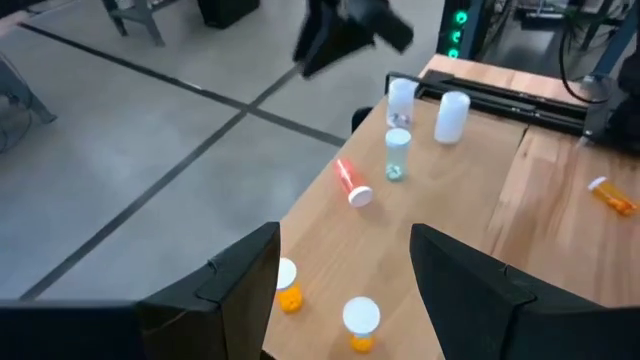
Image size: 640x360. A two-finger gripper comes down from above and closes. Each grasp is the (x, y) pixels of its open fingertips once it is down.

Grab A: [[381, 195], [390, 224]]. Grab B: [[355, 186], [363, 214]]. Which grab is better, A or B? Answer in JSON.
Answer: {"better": "B", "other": "misses"}

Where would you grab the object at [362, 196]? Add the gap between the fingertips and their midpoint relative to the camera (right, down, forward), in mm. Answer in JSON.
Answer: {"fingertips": [[359, 182], [361, 218]], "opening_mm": 51, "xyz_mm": [43, 19, 368]}

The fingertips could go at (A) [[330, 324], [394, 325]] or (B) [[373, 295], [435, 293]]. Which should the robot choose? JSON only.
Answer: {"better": "A", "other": "finger_hits_object"}

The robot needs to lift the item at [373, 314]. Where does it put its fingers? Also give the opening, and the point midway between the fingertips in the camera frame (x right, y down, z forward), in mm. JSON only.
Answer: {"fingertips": [[332, 326], [392, 330]], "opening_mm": 47, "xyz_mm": [31, 114, 252]}

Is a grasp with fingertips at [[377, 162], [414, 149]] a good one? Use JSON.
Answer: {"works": true}

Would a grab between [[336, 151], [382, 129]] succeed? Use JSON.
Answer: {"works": false, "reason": "misses"}

